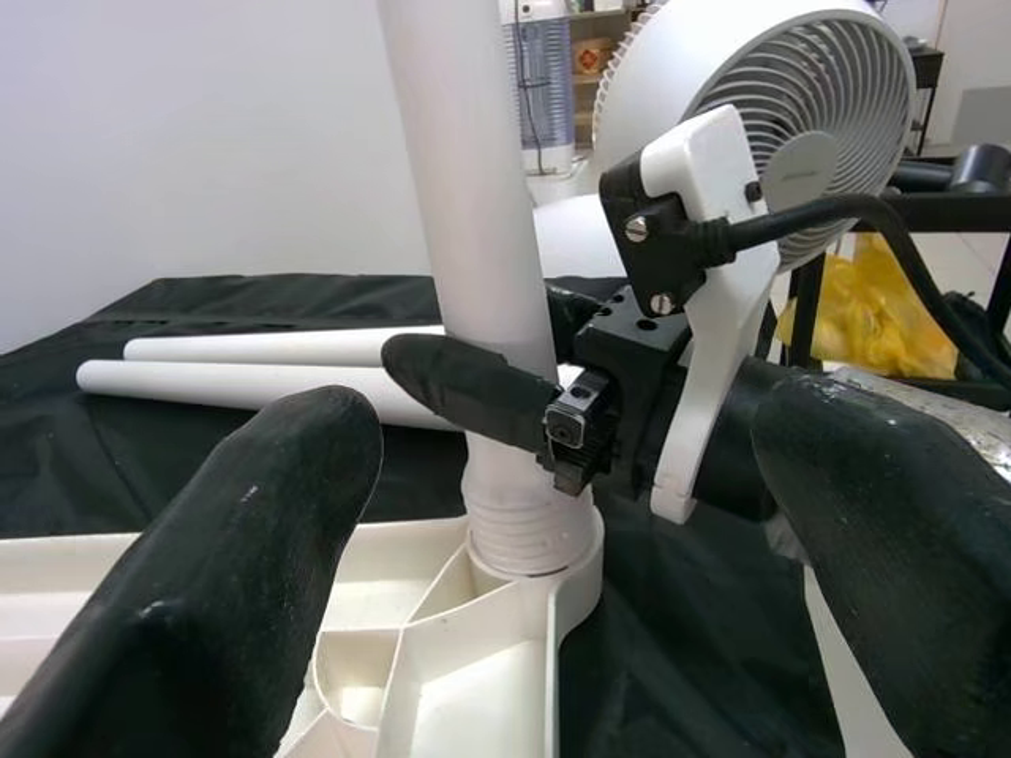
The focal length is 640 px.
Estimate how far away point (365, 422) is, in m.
0.09
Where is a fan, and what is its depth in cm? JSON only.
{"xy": [815, 75], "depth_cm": 42.7}
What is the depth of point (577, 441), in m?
0.19
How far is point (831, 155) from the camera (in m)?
0.46
